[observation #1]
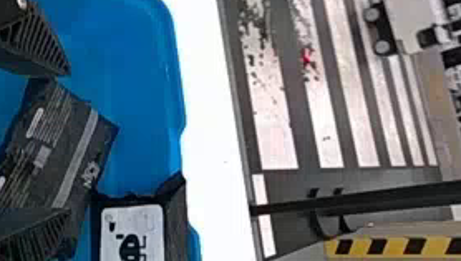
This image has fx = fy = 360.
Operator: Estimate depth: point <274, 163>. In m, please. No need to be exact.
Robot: About 2.1 m
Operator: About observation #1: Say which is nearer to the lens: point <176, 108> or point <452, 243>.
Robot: Point <176, 108>
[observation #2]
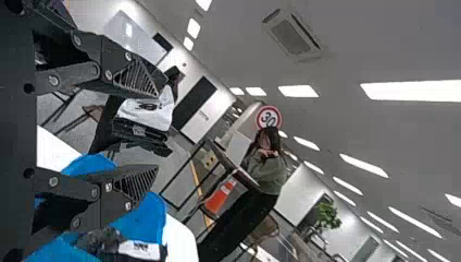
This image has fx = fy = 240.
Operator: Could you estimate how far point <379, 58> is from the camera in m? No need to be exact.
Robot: About 2.5 m
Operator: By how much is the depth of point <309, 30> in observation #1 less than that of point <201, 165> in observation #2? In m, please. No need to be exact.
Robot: 3.0 m
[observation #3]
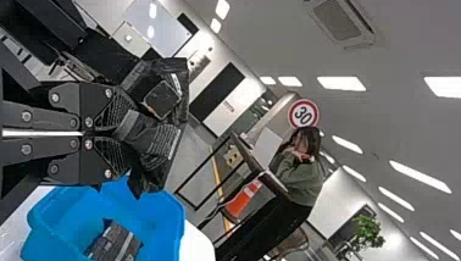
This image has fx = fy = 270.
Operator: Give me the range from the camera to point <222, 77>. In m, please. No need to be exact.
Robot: About 7.2 m
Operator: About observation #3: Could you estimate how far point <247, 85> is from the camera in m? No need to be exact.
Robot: About 7.3 m
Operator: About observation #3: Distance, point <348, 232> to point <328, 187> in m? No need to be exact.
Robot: About 1.2 m
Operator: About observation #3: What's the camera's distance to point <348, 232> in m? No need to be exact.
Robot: About 6.5 m
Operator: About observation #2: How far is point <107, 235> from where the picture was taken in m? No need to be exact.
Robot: About 0.4 m
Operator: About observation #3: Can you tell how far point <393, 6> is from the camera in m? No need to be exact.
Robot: About 2.4 m
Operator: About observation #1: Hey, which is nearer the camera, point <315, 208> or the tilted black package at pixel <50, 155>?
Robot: The tilted black package at pixel <50, 155>
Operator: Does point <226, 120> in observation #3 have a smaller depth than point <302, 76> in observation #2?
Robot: No
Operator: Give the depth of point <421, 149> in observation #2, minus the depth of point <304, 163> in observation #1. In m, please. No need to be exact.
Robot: 0.8 m
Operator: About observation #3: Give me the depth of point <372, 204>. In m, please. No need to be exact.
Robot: About 6.7 m
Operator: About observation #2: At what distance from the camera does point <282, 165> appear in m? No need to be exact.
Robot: About 1.9 m
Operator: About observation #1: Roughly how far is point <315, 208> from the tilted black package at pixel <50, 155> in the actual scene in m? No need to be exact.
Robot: About 1.4 m
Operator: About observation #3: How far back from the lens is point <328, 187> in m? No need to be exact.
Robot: About 6.8 m
